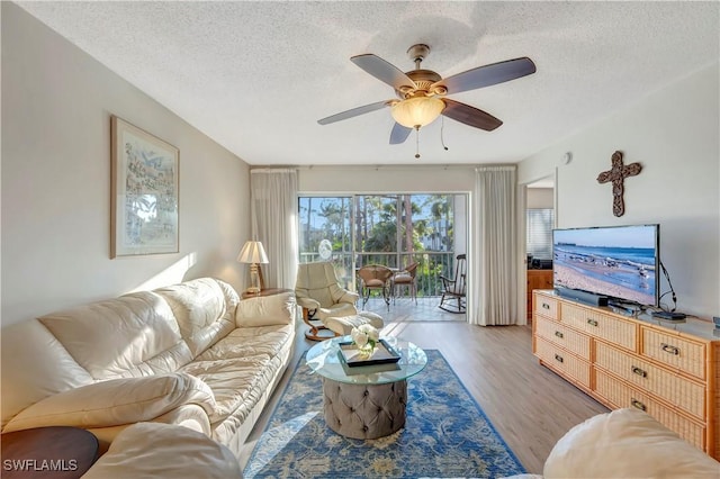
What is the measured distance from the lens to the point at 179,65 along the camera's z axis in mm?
2031

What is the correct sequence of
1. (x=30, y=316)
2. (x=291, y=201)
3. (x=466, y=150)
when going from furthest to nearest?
(x=291, y=201) → (x=466, y=150) → (x=30, y=316)

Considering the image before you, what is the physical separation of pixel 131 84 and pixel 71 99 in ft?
1.77

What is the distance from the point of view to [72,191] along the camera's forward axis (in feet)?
6.08

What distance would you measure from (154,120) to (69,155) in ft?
2.90

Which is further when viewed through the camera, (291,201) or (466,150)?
(291,201)

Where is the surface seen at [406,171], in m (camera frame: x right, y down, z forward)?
(0.71, -1.03, 4.84)

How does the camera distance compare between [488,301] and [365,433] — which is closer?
[365,433]

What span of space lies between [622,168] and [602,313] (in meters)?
1.27

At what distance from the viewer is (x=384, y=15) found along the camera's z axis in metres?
1.57

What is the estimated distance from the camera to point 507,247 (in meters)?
4.70

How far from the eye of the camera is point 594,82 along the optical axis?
228 centimetres

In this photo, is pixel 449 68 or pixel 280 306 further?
pixel 280 306

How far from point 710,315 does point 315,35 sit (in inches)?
120

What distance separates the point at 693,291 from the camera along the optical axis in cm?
222

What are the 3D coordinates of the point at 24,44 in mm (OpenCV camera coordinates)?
(-1671, -971, 1584)

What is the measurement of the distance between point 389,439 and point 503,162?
4068 millimetres

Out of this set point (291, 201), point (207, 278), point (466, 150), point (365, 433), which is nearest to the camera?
point (365, 433)

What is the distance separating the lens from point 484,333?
435 centimetres

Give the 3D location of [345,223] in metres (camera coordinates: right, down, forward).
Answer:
(-0.24, -0.27, 5.34)

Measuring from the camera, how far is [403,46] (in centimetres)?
184

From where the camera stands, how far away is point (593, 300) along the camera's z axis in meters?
2.67

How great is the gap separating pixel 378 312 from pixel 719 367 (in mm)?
4276
